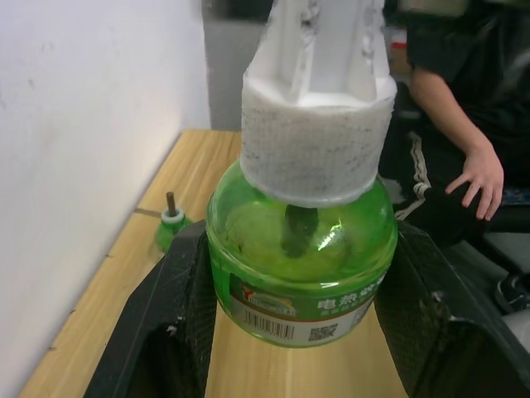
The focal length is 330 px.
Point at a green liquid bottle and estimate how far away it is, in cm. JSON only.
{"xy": [299, 271], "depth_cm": 6.1}
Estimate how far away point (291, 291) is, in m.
0.06
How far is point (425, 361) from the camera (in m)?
0.06
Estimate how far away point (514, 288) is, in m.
0.86
